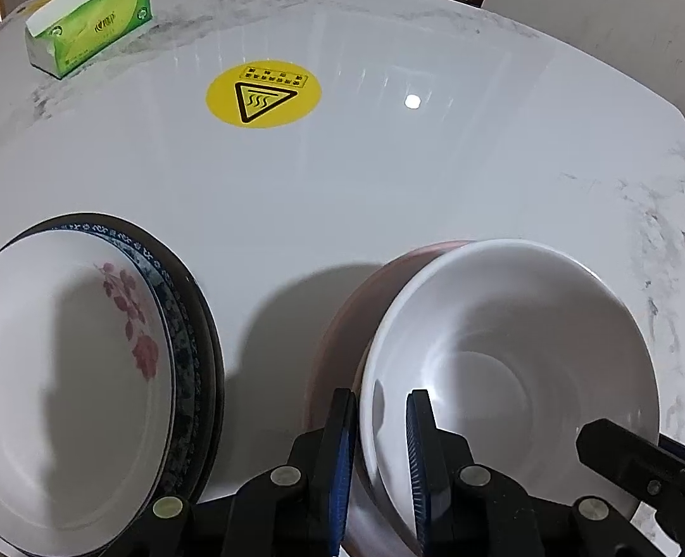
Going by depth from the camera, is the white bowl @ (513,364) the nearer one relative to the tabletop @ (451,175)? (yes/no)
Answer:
yes
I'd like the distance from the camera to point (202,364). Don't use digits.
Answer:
eighteen centimetres
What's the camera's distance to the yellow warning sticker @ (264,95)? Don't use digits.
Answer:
thirty centimetres
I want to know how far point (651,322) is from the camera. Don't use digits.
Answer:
twenty-six centimetres
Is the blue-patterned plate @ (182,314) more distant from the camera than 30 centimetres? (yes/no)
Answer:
no
